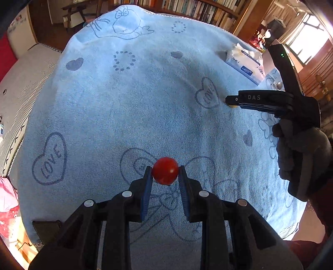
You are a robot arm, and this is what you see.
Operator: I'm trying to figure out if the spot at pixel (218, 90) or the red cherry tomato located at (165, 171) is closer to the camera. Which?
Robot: The red cherry tomato located at (165, 171).
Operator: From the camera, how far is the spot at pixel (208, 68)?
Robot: 26.3cm.
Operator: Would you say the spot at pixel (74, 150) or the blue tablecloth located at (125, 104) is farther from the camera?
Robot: The blue tablecloth located at (125, 104).
